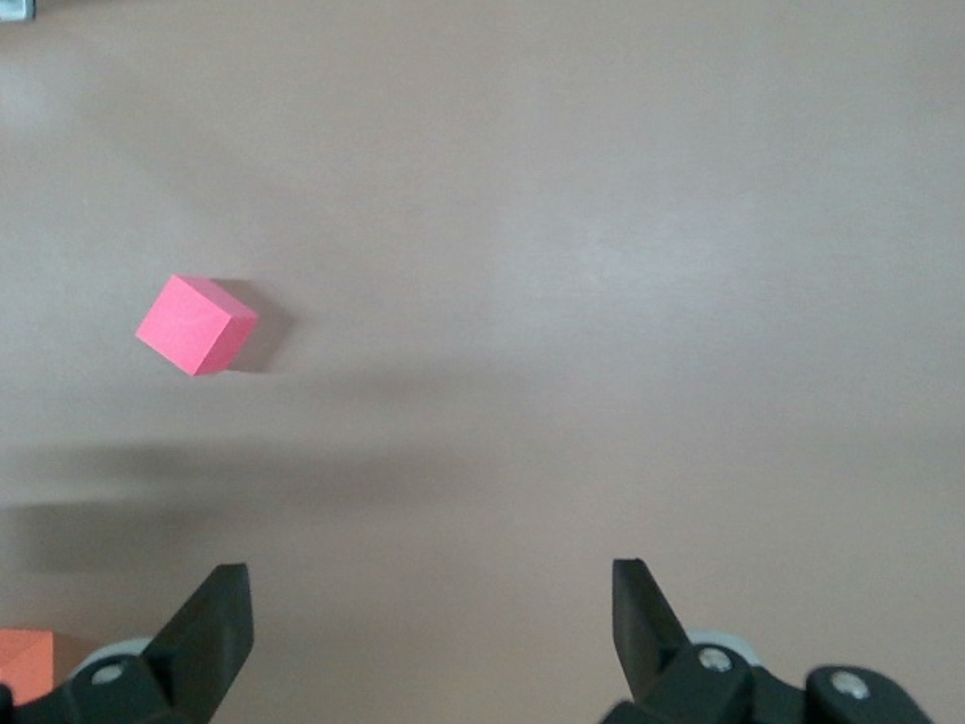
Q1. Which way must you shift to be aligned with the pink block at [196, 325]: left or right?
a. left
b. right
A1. a.

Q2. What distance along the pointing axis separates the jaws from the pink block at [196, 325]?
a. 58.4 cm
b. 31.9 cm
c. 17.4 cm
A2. b.

